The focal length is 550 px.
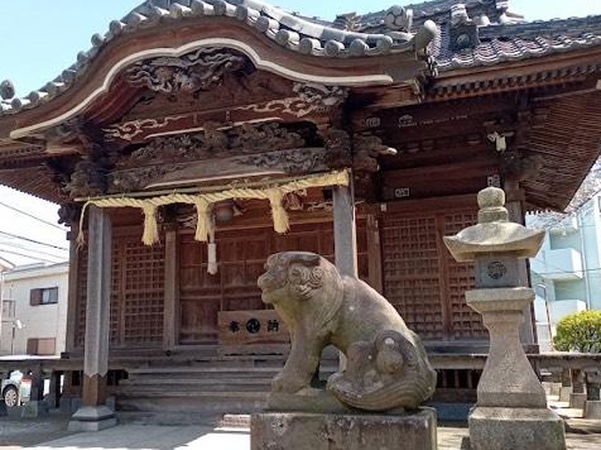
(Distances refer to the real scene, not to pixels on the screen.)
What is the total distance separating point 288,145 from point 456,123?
291 cm

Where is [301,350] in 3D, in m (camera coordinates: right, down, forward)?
(0.00, 0.72, 3.09)

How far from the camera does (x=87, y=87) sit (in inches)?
310

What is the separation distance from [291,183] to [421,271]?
9.99 feet

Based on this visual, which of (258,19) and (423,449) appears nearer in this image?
(423,449)

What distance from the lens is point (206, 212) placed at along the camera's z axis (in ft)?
28.2

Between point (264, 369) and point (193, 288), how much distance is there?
273 cm

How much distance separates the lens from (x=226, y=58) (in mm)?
7761

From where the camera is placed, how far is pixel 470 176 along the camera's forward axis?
944 cm

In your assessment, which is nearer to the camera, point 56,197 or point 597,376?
point 597,376

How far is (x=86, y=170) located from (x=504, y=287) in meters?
6.53

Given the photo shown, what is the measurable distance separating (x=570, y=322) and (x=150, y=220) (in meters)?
19.7

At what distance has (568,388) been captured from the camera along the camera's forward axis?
1177 cm

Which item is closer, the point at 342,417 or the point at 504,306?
the point at 342,417

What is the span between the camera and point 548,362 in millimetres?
8096

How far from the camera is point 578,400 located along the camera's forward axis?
33.9 feet

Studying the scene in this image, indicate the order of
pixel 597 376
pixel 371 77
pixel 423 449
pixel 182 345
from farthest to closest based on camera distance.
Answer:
pixel 182 345 → pixel 597 376 → pixel 371 77 → pixel 423 449

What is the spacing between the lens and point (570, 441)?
690 centimetres

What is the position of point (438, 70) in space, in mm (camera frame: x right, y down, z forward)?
(1881, -2112, 7730)

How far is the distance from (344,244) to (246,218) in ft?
11.4

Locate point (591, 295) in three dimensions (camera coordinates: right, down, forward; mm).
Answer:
(18000, 4385, 35099)

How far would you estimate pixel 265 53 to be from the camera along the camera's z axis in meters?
7.40

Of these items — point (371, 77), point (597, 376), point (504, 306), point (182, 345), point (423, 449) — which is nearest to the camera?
point (423, 449)
